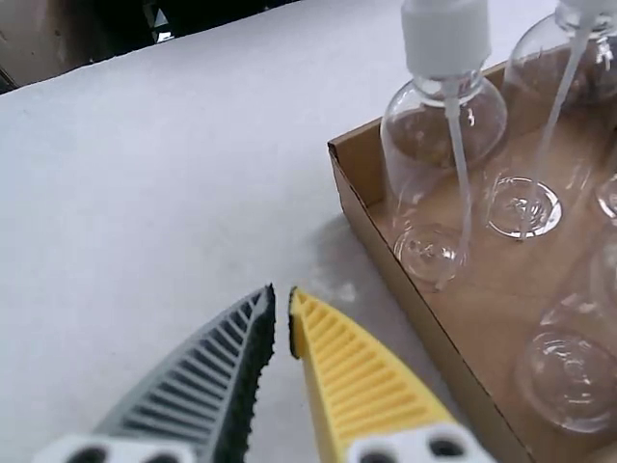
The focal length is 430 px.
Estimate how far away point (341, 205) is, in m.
0.242
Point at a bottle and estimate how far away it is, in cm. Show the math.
Location: (444, 121)
Edges: (381, 130), (495, 150)
Apparent span = √((495 - 381)² + (150 - 130)²) = 116 px
Actual span ≈ 3.8 cm
Depth = focal length · actual span / apparent span = 430 · 3.8 / 116 = 14.1 cm
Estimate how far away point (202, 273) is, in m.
0.235
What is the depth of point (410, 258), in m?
0.216
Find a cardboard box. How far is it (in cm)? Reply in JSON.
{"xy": [474, 327], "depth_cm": 19.8}
